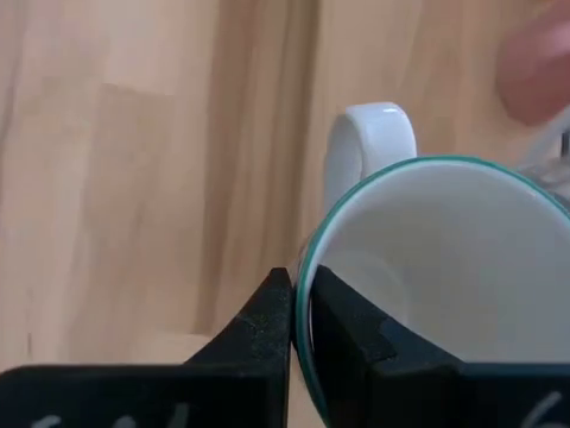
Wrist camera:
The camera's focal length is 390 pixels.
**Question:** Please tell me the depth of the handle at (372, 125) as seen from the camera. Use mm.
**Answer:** 125 mm

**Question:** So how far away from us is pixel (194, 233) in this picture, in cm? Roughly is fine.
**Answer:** 25 cm

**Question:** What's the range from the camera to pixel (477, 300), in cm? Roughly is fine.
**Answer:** 12 cm

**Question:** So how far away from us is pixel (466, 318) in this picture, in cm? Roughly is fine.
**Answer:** 12 cm

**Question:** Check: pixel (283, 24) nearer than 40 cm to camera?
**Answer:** yes

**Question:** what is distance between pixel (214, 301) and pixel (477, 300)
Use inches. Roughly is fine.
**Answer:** 7 in

